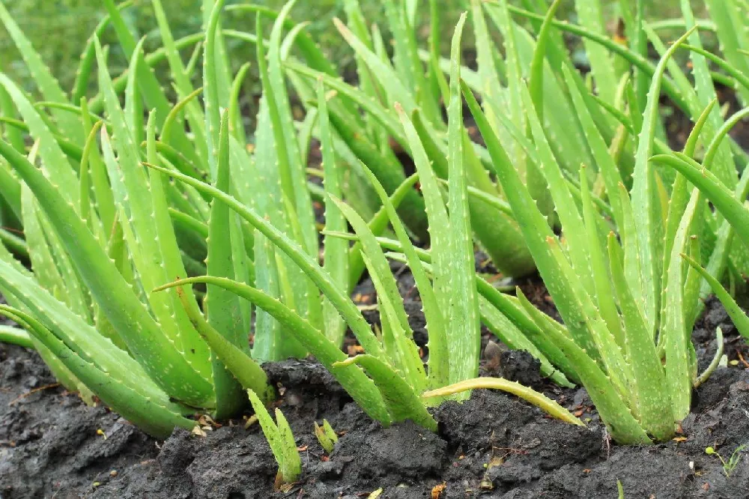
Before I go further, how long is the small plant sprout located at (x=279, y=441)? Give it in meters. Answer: 0.10 m
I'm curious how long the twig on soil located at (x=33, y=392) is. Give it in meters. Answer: 0.07 m
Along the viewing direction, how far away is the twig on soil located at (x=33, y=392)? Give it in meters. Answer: 1.62 m
